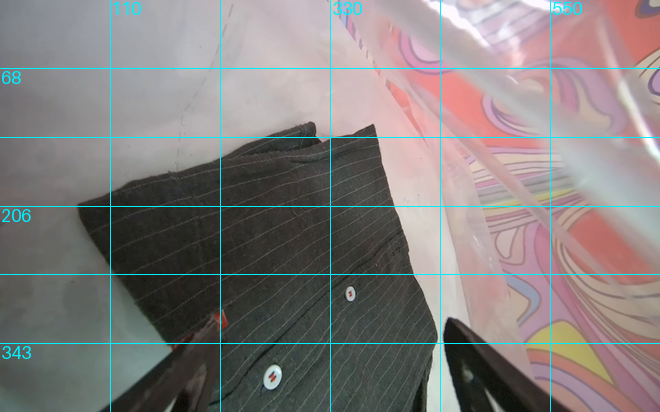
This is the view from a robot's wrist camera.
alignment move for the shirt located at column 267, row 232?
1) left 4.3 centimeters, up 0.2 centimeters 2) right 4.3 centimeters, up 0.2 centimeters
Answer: 1
